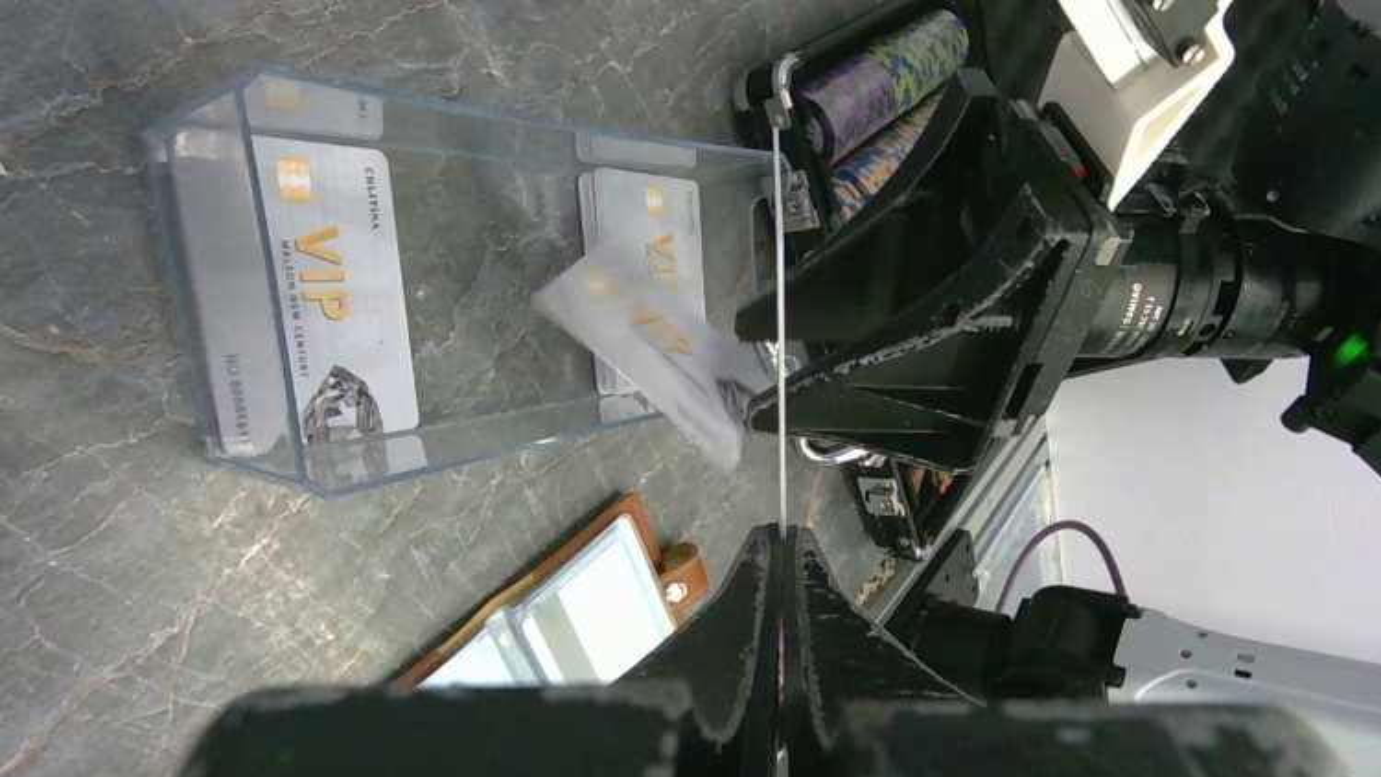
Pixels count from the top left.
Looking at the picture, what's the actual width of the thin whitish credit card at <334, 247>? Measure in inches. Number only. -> 1.4
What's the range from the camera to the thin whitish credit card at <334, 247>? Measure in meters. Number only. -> 0.237
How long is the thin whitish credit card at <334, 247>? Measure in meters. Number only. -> 0.086
